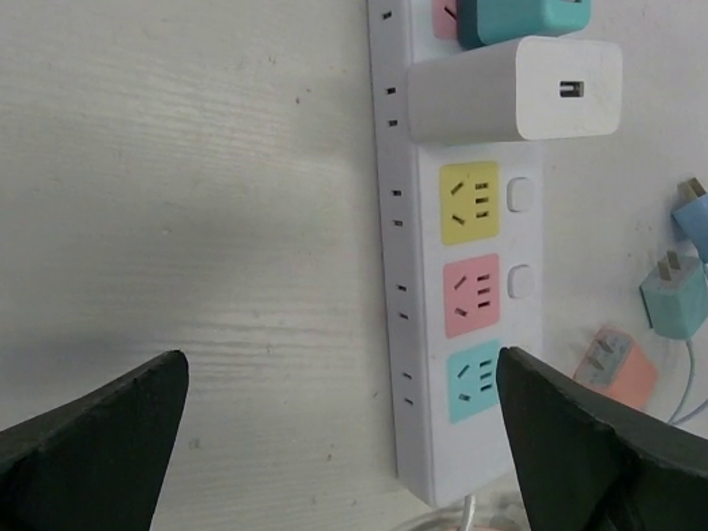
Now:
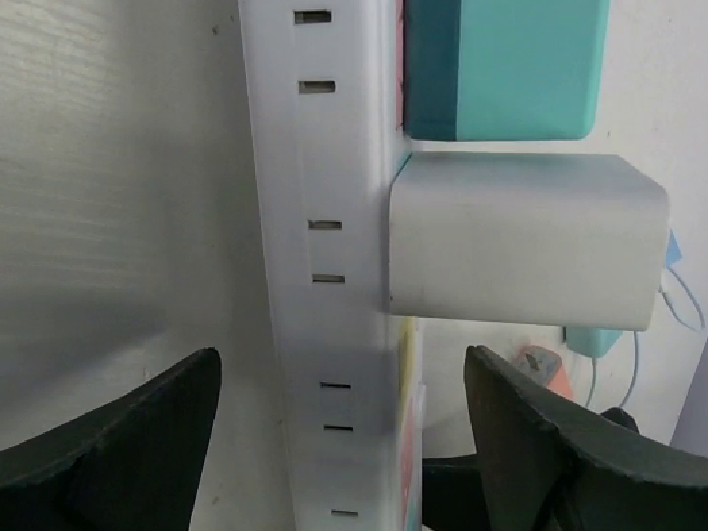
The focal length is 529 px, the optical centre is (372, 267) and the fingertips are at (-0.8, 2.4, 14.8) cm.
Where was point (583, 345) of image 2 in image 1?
[672, 330]
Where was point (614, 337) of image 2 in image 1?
[701, 317]
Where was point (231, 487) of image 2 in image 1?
[342, 446]
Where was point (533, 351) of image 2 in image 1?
[605, 336]
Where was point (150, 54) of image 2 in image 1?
[257, 124]
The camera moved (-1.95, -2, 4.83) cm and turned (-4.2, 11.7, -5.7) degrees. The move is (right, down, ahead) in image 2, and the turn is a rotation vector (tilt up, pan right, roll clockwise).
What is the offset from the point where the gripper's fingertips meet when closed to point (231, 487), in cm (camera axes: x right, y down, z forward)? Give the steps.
Match in image 1: (342, 446)
Lens distortion: small
Corrected for the turn = (342, 446) rotated by (4.2, -11.7, 5.7) degrees = (217, 400)
Parallax in y = 400 − 487 = -87 px
Pixels from centre = 400 − 267 = 133 px
Depth = (focal length × move down − pixels from centre × move ahead) / parallax = (529 × (-2) − 133 × 4.83) / (-87) = (-1058 − 642.39) / (-87) = -1700.39 / (-87) = 19.5 cm
Right of the camera = (x − centre x) × depth / focal length = (231 − 372) × 19.5 / 529 = -5.2 cm
Down from the camera = (y − centre y) × depth / focal length = (487 − 267) × 19.5 / 529 = 8.1 cm
From the fingertips = (right, down, depth) − fingertips = (-5.2, 8.1, 19.5) − (-0.8, 2.4, 14.8) = (-4.4, 5.7, 4.7) cm
Between the fingers? no
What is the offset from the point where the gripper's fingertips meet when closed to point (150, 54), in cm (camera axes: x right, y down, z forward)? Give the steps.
Match in image 1: (257, 124)
Lens distortion: small
Corrected for the turn = (257, 124) rotated by (4.2, -11.7, 5.7) degrees = (151, 53)
Parallax in x = 151 − 150 = 1 px, too small to triangulate
Depth by eye ≈ 13.8 cm
Right of the camera = (x − centre x) × depth / focal length = (150 − 372) × 13.8 / 529 = -5.8 cm
Down from the camera = (y − centre y) × depth / focal length = (54 − 267) × 13.8 / 529 = -5.6 cm
From the fingertips = (right, down, depth) − fingertips = (-5.8, -5.6, 13.8) − (-0.8, 2.4, 14.8) = (-5.0, -8.0, -1.0) cm
Between the fingers? no
